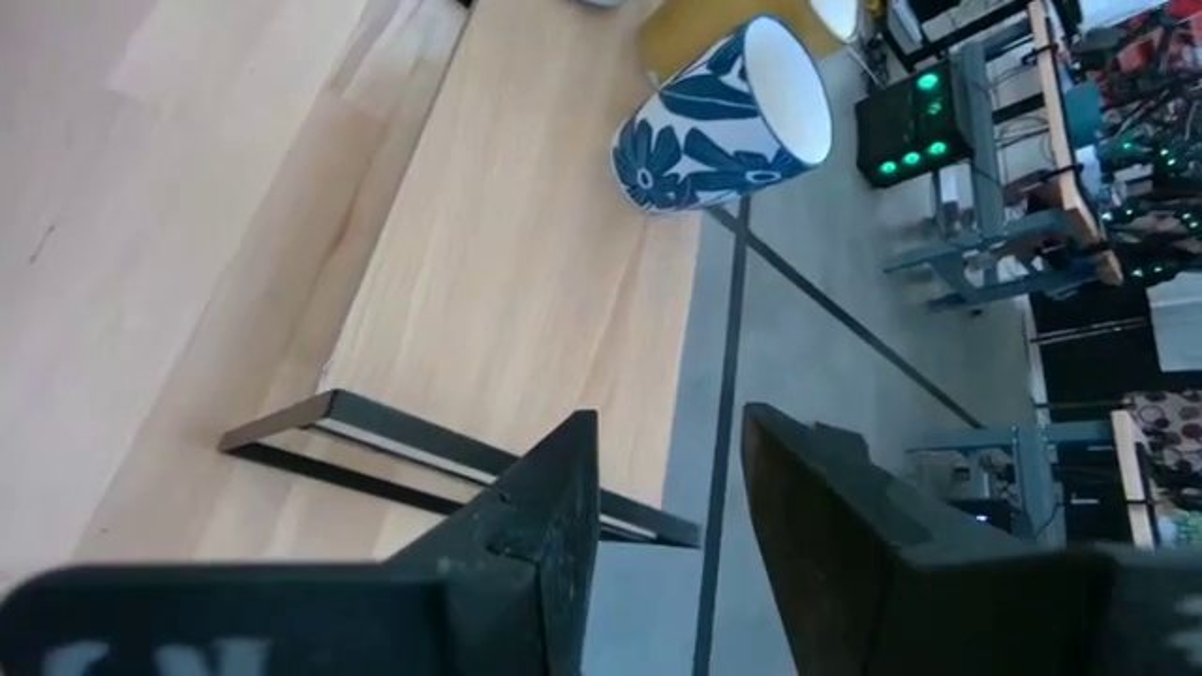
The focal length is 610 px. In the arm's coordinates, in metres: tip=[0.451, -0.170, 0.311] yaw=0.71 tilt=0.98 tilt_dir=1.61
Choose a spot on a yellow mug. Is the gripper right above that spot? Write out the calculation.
Yellow mug: pixel (816, 29)
Where the gripper would land: (218, 513)
Error right in the image ≈ 0.196 m
Error up in the image ≈ 0.267 m
Image right, in the arm's axes = (cos(yaw), sin(yaw)) = (cos(0.71), sin(0.71)) = (0.758, 0.652)
Image up, in the arm's axes = (-sin(yaw), cos(yaw)) = (-0.652, 0.758)
Move = error right × image right + error up × image up = 0.196 × (0.758, 0.652) + 0.267 × (-0.652, 0.758) = (-0.026, 0.330) m
New position = tip + move = (0.451, -0.170) + (-0.026, 0.330) = (0.425, 0.160) m
Length of the move = √((-0.026)² + 0.330²) = 0.331 m
Lined up (within 0.02 m)? 0.331 ≥ 0.02, so no
